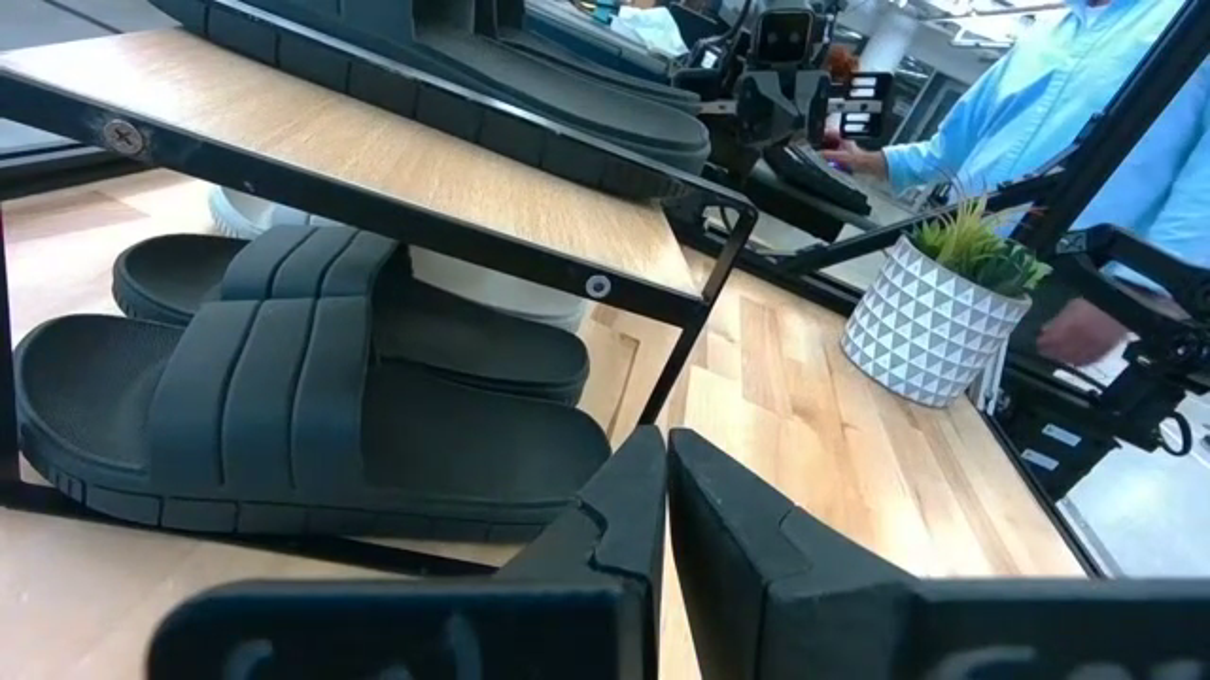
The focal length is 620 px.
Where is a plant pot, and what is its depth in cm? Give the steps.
Position in the image: (931, 323)
Endpoints: (869, 289), (987, 360)
Size in pixels = sqrt((987 - 869)^2 + (360 - 289)^2) = 138 px
Actual size ≈ 13.1 cm
Depth = focal length * actual size / size in pixels = 620 * 13.1 / 138 = 58.9 cm
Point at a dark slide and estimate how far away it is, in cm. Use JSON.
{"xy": [488, 350], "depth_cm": 34.0}
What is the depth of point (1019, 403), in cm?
70.5
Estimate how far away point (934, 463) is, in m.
0.457
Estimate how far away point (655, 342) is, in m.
0.455
